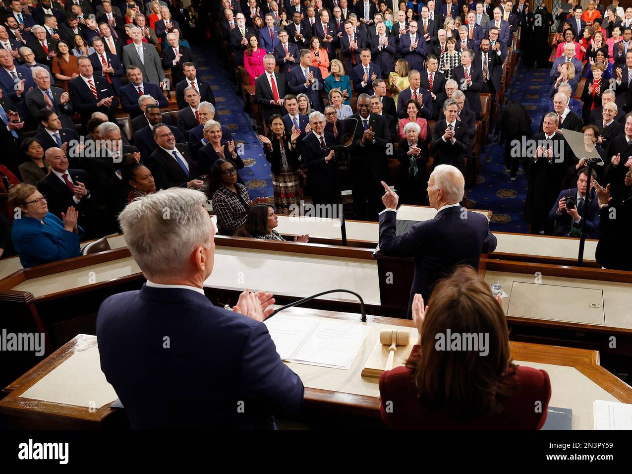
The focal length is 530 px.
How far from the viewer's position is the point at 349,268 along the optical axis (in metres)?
3.04

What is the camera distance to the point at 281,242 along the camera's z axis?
328 cm

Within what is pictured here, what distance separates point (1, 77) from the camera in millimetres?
5991

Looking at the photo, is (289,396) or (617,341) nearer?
(289,396)

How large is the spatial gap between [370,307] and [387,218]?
1.58 ft

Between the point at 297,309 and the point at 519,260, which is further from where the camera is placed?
the point at 519,260

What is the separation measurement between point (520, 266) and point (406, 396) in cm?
173

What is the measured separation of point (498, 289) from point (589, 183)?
82 cm

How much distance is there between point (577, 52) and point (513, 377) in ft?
27.0

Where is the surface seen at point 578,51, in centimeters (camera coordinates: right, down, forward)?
(398, -281, 801)

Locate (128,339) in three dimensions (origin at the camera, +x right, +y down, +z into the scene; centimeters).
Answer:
(-46, 25, 129)

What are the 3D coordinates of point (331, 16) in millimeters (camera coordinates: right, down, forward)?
(254, -3648, 8727)

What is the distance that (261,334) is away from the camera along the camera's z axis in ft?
4.24

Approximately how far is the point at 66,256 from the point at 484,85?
19.3 ft

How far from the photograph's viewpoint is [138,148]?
515cm

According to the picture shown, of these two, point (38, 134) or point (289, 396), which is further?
point (38, 134)

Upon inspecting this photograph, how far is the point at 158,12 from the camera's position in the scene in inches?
319

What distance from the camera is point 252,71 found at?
758 centimetres

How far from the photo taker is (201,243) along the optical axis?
130 centimetres

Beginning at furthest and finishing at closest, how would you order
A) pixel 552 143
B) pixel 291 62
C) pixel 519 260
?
pixel 291 62, pixel 552 143, pixel 519 260

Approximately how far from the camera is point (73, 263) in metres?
3.27

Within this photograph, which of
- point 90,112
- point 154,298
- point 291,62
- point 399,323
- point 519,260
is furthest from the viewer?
point 291,62

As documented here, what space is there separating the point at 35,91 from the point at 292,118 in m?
2.84
